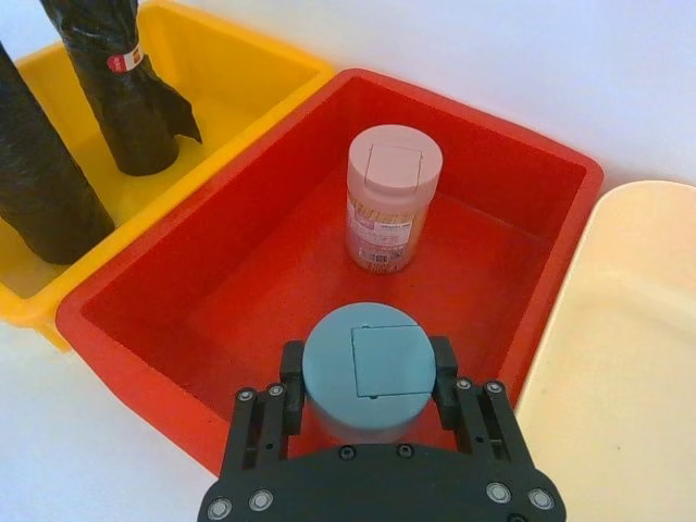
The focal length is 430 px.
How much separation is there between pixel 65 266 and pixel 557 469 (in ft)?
1.022

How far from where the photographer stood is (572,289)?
0.903 feet

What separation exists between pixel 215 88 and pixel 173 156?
0.080 metres

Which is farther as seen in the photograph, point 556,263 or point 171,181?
point 171,181

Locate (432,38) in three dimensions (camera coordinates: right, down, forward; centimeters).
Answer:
(5.4, -13.9, 26.5)

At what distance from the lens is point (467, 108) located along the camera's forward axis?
0.279 meters

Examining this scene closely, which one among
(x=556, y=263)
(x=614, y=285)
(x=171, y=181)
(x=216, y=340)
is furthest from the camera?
(x=171, y=181)

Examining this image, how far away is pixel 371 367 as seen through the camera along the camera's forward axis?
0.487 ft

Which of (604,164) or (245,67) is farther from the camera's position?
(245,67)

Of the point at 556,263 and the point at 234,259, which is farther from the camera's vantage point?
the point at 234,259

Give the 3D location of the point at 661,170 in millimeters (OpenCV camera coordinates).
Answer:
(182, -53, 245)

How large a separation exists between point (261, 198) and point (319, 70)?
10.8 cm

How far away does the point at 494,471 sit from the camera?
97 millimetres

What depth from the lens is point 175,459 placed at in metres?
0.213

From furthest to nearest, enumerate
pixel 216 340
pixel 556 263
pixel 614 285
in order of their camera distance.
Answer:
1. pixel 614 285
2. pixel 216 340
3. pixel 556 263

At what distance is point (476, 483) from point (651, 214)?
222mm

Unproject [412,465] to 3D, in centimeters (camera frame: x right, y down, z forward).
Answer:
(1.6, 4.8, 10.0)

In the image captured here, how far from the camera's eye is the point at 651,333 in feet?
0.867

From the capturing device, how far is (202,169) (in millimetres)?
233

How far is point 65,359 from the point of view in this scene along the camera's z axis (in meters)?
0.241

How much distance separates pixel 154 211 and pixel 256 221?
2.72 inches

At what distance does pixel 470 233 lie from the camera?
303mm

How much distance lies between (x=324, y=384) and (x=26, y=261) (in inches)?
9.40
